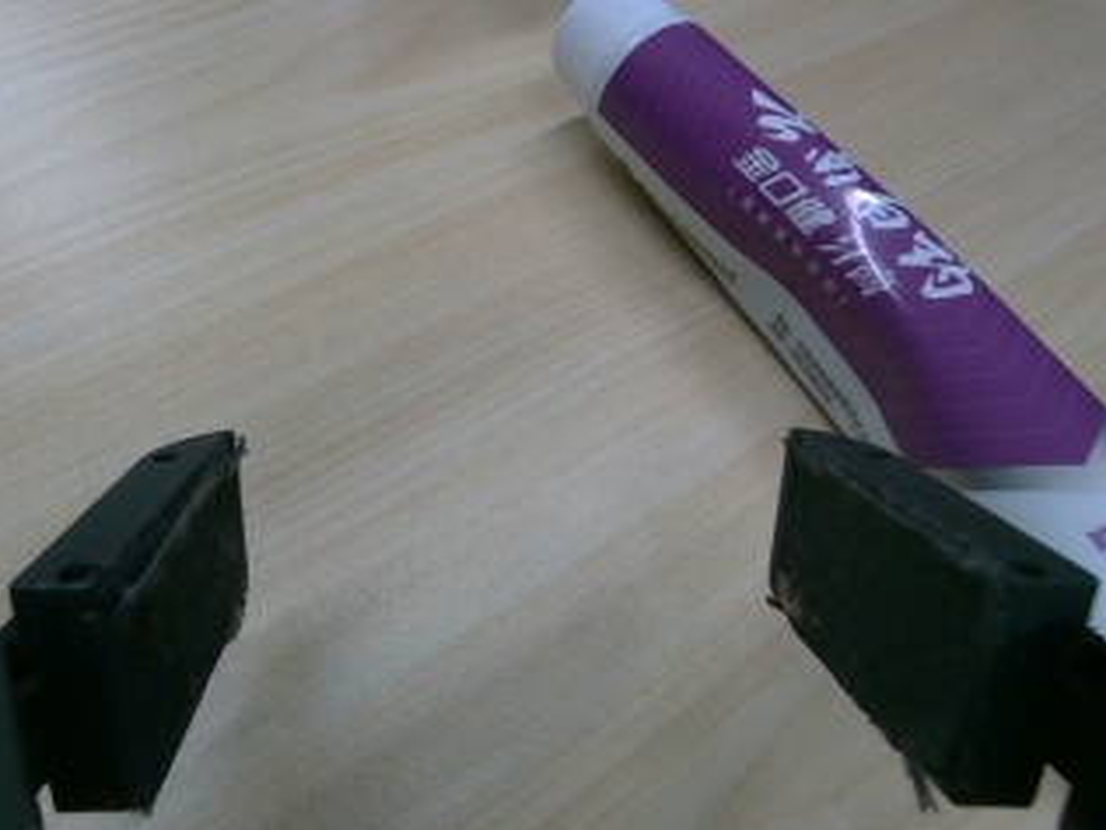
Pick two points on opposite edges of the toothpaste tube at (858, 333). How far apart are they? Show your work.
Physical size ≈ 3.3 cm
Opposite edges: (807, 386), (944, 245)
Apparent size = √((944 - 807)² + (386 - 245)²) = 197 px
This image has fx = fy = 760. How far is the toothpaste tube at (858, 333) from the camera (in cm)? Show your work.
Depth = focal length × physical size / apparent size = 760 × 3.3 / 197 = 12.7 cm
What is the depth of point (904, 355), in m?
0.123
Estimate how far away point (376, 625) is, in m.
0.117
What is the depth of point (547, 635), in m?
0.118
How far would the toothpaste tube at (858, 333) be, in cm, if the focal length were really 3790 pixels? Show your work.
Depth = focal length × physical size / apparent size = 3790 × 3.3 / 197 = 63.5 cm
